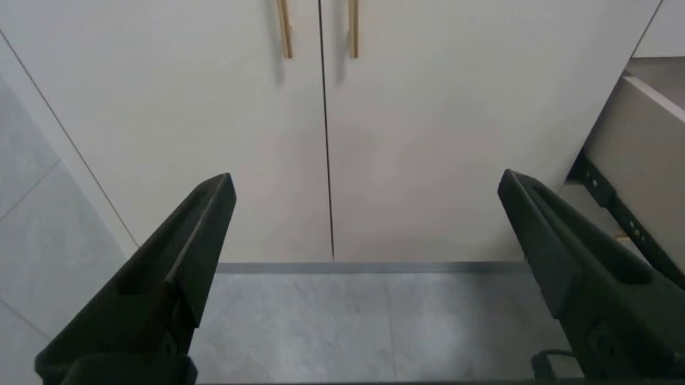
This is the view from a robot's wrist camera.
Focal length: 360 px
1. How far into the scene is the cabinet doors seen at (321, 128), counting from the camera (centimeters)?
The camera is 56.5 centimeters from the cabinet doors seen at (321, 128).
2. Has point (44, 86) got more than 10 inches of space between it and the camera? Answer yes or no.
Yes.
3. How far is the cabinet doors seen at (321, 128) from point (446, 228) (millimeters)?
About 337 millimeters, straight-line.
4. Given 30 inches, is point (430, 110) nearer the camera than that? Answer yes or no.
Yes.
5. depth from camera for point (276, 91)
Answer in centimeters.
That's 52.1 centimeters.
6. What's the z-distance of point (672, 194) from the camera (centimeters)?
Somewhere near 44.6 centimeters.
